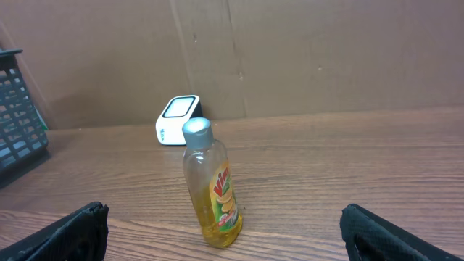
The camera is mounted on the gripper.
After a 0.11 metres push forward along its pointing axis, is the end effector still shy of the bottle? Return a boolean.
True
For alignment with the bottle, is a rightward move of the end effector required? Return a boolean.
False
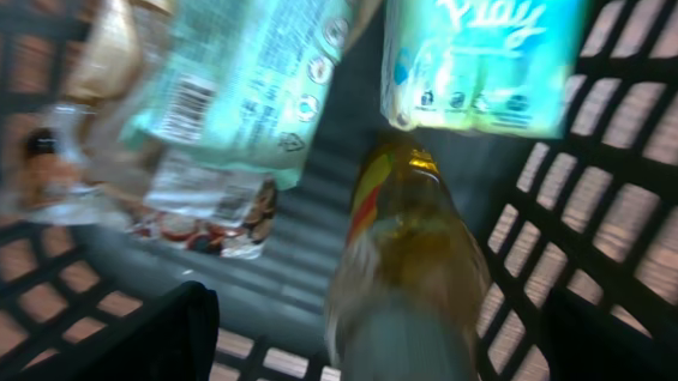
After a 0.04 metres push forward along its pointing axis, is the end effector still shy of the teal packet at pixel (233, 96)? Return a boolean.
True
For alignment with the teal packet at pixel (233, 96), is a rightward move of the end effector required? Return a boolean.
False
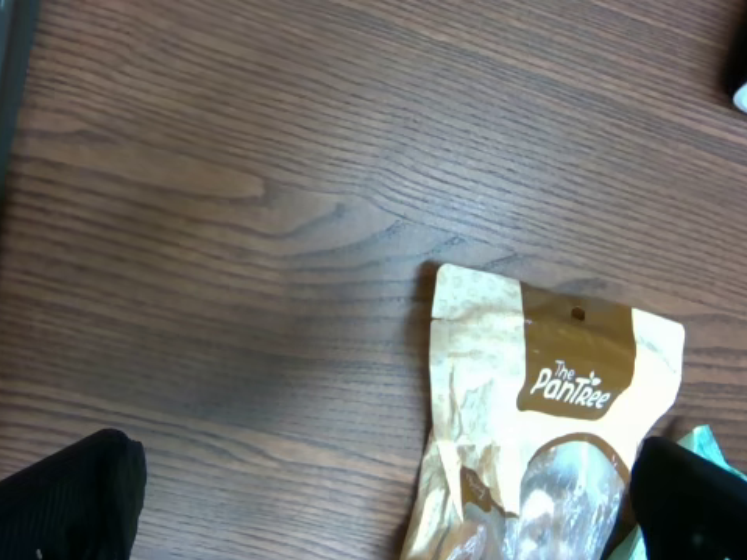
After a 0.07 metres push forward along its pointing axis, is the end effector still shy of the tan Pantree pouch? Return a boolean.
True
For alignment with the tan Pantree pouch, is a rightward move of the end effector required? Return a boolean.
True
